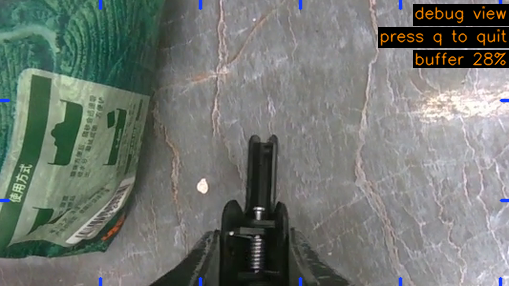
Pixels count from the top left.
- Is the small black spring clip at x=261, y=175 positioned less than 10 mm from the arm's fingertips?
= no
